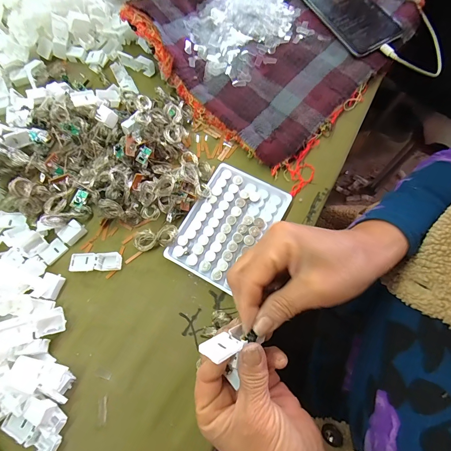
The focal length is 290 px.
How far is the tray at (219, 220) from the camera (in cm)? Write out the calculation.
Opposite edges: (260, 179), (197, 276)
Physical size ≈ 12.8 cm
Size in the image = sqrt((260 - 197)^2 + (276 - 179)^2) = 116 px
Depth = focal length * physical size / size in the image = 290 * 12.8 / 116 = 32.0 cm
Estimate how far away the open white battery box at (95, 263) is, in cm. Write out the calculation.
Opposite edges: (69, 263), (122, 261)
Physical size ≈ 5.8 cm
Size in the image = sqrt((122 - 69)^2 + (263 - 261)^2) = 53 px
Depth = focal length * physical size / size in the image = 290 * 5.8 / 53 = 31.7 cm
